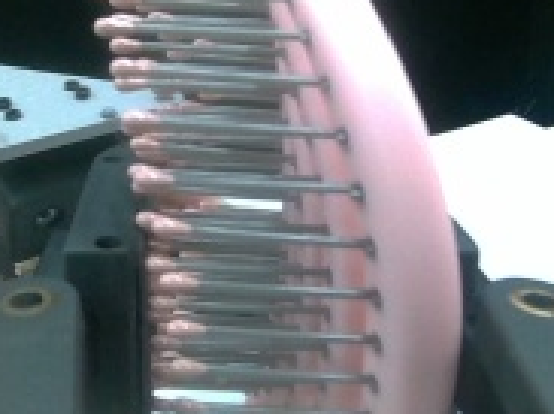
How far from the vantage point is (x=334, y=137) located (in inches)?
2.94

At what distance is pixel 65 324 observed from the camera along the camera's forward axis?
0.068 metres

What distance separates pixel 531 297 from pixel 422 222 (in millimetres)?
17

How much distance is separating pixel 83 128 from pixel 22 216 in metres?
0.031

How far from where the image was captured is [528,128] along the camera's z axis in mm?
614

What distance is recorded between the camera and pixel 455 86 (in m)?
1.607

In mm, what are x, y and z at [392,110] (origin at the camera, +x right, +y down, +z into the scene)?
(12, -10, 72)

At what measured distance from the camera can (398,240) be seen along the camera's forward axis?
0.073 m

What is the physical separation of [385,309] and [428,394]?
1.1 cm

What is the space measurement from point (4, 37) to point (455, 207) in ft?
3.173

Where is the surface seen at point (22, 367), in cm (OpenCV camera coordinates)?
(-2.4, 1.5, 6.1)

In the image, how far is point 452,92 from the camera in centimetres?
161.0

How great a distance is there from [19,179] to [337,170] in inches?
5.19

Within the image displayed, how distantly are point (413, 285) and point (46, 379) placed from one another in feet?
0.127

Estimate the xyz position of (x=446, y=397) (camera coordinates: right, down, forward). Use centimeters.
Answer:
(1.8, 2.1, 7.7)

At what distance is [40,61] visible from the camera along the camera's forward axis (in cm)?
121.1

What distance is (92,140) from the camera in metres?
0.192

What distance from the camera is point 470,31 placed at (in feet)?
5.126
